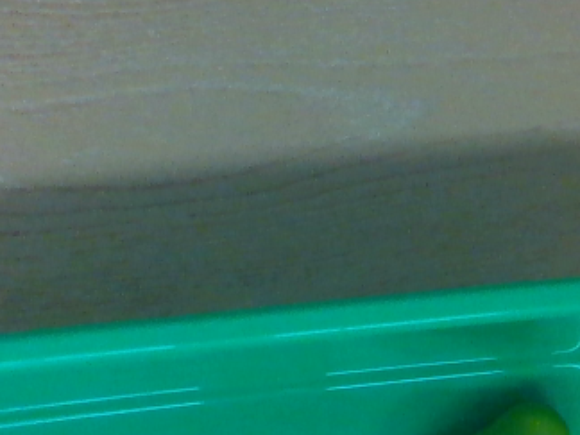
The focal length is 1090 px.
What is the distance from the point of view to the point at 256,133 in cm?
50.3

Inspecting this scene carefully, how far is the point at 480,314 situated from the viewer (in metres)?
0.366

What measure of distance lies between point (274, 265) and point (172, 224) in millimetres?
49

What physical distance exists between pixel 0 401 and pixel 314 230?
0.155m

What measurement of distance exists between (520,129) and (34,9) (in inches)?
8.87

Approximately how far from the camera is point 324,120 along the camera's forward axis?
504 millimetres

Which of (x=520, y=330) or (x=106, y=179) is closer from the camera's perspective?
(x=520, y=330)

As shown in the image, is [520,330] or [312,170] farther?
[312,170]

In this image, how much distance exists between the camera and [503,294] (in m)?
0.369

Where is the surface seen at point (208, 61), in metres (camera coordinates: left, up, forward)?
(0.037, 0.070, 0.506)

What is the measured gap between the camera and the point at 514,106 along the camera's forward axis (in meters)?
0.506

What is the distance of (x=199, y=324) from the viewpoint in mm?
363

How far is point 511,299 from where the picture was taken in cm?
36.9

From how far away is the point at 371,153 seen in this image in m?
0.503

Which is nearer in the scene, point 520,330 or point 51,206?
point 520,330

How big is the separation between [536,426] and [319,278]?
11.7cm

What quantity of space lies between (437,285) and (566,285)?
0.130 meters

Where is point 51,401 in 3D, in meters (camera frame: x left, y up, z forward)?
(0.103, -0.079, 0.473)

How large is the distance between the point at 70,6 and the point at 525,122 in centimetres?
21.2

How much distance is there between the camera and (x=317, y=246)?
0.498 m

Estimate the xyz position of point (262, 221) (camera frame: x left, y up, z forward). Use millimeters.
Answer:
(13, -2, 499)
